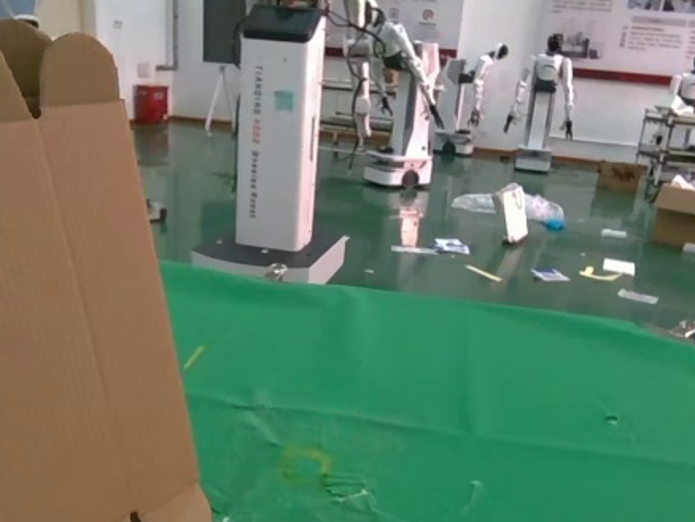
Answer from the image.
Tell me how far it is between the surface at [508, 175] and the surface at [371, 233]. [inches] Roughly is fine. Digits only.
106
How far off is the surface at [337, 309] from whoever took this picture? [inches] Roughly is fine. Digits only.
29
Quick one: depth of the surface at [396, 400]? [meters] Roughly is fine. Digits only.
0.56
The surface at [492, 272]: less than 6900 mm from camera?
Yes.
